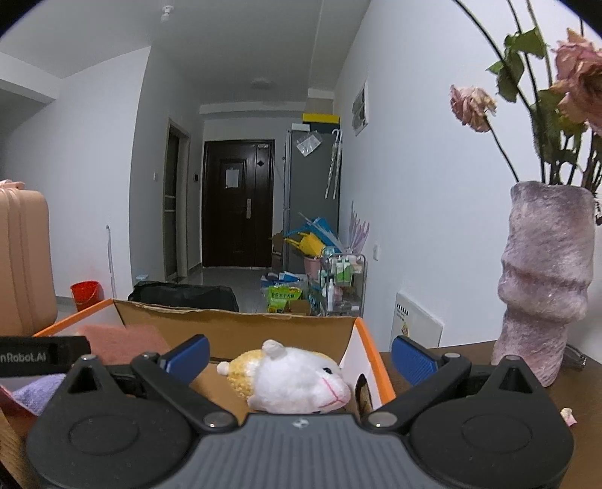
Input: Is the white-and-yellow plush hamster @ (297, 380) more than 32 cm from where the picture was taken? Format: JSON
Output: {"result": false}
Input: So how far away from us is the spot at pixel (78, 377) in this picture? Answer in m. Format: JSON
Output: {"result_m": 0.061}
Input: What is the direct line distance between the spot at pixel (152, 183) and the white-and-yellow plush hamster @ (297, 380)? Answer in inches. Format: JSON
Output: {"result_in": 122.3}
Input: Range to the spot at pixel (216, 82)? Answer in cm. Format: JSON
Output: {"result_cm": 300.5}
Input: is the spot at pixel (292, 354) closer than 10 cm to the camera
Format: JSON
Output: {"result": false}
